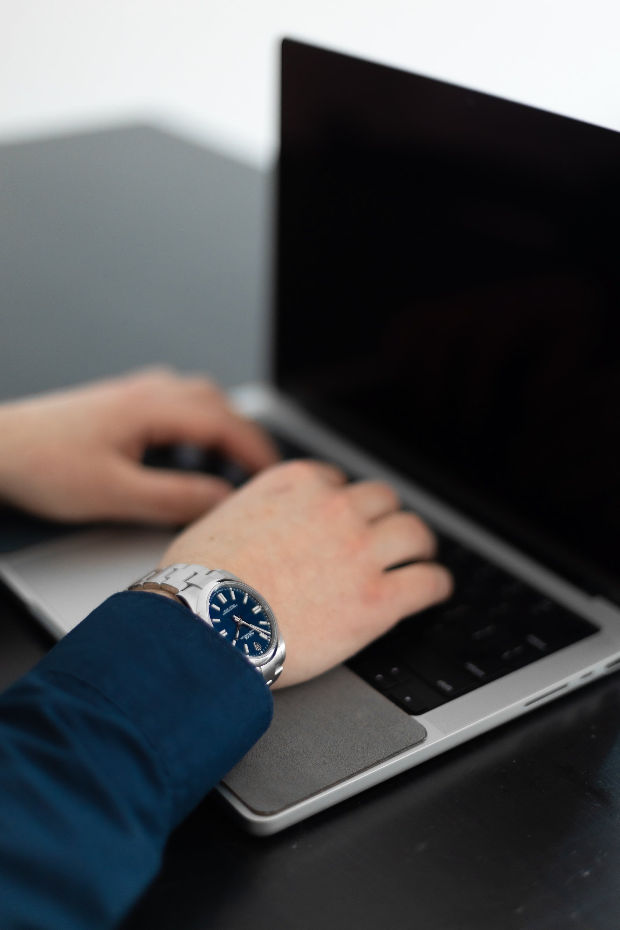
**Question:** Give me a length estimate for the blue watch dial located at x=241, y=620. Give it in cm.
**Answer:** Somewhere around 3.5 centimetres.

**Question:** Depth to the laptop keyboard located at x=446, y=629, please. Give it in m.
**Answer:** The camera is 0.657 metres from the laptop keyboard located at x=446, y=629.

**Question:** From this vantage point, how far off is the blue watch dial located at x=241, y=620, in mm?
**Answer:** The depth is 592 millimetres.

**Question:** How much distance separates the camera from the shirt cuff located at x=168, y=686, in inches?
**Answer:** Approximately 21.7 inches.

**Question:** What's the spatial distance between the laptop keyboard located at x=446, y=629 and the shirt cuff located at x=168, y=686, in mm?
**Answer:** Approximately 162 millimetres.

